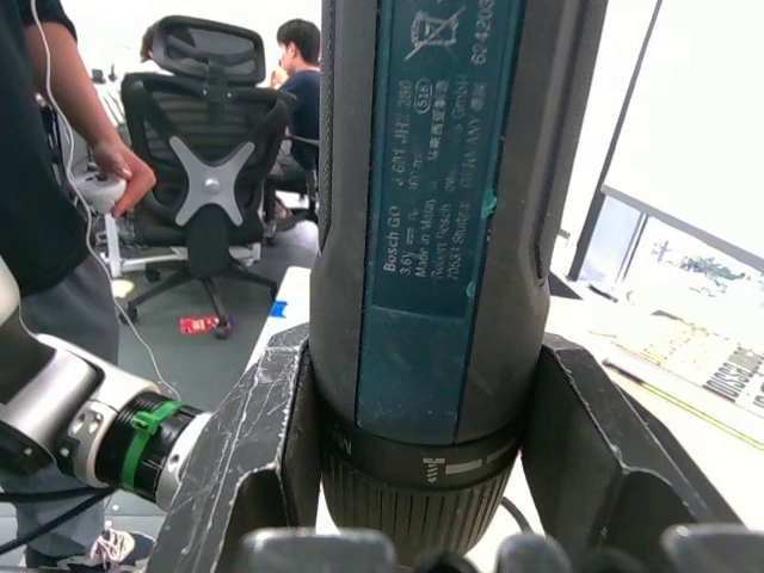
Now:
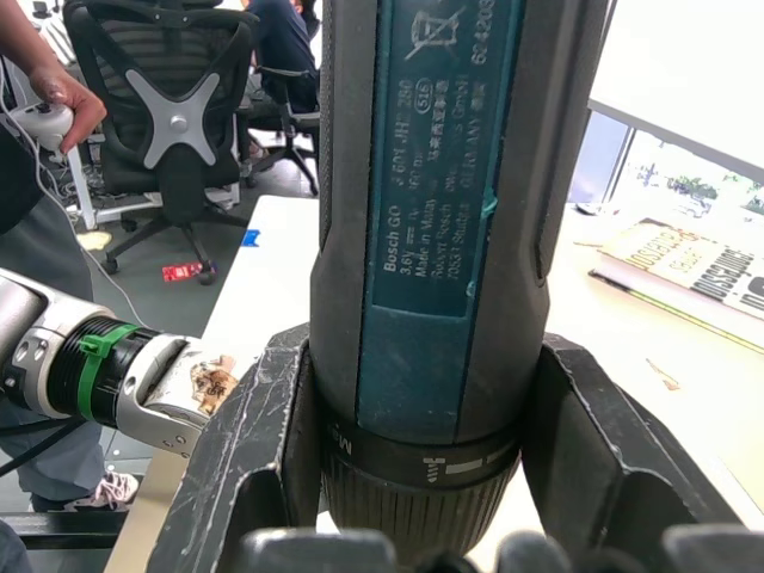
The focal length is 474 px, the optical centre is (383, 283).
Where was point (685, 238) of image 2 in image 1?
[697, 333]
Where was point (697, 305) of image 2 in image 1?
[710, 403]
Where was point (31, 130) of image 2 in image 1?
[88, 197]
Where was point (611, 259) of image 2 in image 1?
[625, 351]
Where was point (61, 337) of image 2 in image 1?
[114, 411]
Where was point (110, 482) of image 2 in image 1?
[106, 540]
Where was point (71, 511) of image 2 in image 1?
[63, 568]
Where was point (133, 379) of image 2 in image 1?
[176, 456]
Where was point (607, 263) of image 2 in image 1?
[620, 354]
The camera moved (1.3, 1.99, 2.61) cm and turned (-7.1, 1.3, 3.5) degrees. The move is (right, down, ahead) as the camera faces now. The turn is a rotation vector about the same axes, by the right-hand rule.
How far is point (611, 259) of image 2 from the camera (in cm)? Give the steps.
Match in image 1: (625, 351)
Lens distortion: small
Corrected for the turn = (625, 351) rotated by (7.1, -1.3, -3.5) degrees = (612, 277)
Disparity in y = 277 - 259 = 18 px
Pixels from centre = 277 - 283 = -6 px
Depth = (focal length * move down - pixels from centre * move ahead) / disparity = (474 * 1.99 - (-6) * 2.61) / 18 = (943.26 - (-15.66)) / 18 = 958.92 / 18 = 53.3 cm
